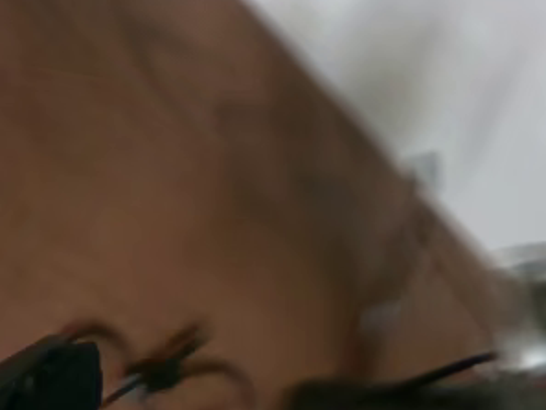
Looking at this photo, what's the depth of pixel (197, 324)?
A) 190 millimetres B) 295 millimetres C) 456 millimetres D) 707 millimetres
C
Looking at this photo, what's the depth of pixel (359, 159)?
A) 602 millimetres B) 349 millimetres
A
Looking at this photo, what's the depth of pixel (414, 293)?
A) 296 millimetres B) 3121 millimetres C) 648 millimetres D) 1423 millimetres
C
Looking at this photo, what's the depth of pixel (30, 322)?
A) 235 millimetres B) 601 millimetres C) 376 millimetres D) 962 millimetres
C
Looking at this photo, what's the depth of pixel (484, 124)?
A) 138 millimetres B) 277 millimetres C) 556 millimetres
C
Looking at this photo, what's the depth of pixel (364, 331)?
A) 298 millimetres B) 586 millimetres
B
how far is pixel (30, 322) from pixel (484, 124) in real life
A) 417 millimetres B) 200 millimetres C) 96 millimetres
A
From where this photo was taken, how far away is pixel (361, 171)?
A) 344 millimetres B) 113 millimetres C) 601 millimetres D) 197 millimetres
C
